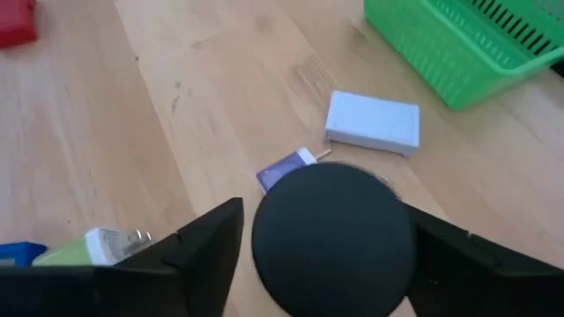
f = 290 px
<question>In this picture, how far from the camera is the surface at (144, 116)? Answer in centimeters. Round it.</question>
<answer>22 cm, roughly.</answer>
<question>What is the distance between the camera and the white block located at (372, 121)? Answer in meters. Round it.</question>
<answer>The camera is 0.19 m from the white block located at (372, 121).</answer>
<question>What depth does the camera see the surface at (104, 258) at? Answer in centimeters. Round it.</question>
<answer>Around 14 cm.</answer>
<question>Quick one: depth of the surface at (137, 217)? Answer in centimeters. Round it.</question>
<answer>Approximately 18 cm.</answer>
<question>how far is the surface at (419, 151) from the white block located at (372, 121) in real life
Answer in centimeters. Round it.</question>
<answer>Approximately 4 cm.</answer>
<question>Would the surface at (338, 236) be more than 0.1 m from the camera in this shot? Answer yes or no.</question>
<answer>No</answer>
